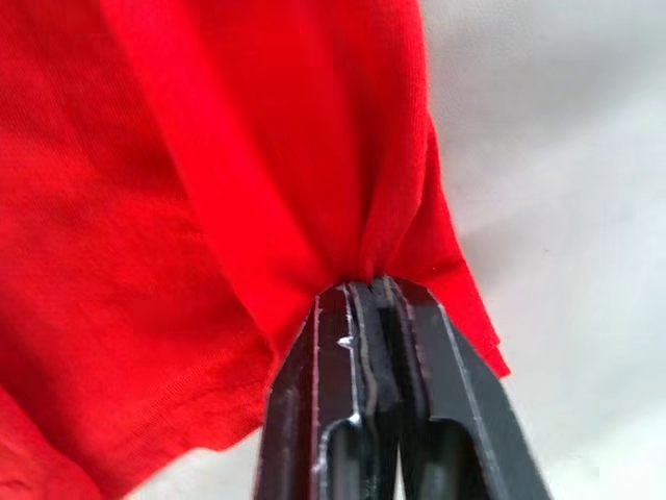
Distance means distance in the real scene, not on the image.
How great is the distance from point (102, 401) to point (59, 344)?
1.9 cm

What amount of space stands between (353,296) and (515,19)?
7.2 centimetres

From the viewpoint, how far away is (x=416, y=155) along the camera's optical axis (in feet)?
0.274

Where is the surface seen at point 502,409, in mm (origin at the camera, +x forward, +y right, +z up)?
(60, 25, -24)

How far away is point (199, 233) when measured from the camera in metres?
0.094

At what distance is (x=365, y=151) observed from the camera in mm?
87

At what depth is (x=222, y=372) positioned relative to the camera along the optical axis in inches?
4.17

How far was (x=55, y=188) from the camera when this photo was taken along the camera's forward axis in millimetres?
87

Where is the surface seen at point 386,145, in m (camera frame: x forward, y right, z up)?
(0.085, 0.011, 0.021)

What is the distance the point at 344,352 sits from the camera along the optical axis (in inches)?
2.61

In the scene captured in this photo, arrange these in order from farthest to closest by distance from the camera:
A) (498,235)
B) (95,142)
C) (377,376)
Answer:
(498,235) → (95,142) → (377,376)

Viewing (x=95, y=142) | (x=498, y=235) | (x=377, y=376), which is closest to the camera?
(x=377, y=376)

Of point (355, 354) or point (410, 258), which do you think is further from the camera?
point (410, 258)

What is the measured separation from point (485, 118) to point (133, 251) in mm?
89

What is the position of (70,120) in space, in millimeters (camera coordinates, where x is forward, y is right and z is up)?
(82, -53, 26)

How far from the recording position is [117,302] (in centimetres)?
10.0

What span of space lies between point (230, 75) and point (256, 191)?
0.078ft

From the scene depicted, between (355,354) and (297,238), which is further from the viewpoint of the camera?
(297,238)

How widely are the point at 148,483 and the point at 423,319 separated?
0.102 m

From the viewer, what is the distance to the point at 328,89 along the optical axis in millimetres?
84

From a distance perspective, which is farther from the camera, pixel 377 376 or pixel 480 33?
pixel 480 33

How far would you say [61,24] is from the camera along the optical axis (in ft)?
0.242

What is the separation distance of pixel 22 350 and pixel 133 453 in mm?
40
